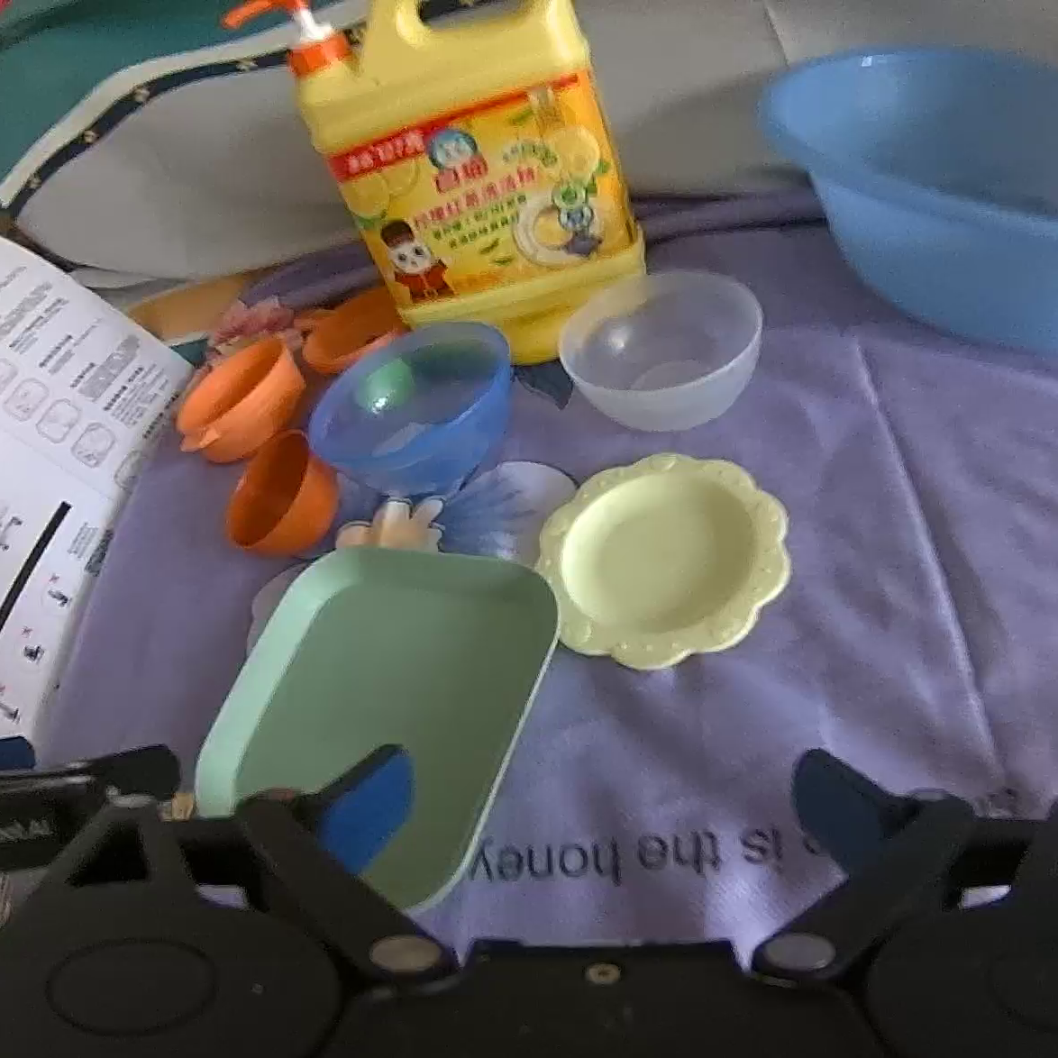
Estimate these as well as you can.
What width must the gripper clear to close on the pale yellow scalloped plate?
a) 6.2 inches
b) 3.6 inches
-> b
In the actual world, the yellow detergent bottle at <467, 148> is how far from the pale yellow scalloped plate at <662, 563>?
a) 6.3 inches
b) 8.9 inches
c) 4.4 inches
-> b
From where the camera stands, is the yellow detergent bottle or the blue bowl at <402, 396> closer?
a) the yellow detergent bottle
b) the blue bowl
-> a
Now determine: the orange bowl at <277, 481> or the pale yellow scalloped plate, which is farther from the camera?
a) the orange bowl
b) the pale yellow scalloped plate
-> a
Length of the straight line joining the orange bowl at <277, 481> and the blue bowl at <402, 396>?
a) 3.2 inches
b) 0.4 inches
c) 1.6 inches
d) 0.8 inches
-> a
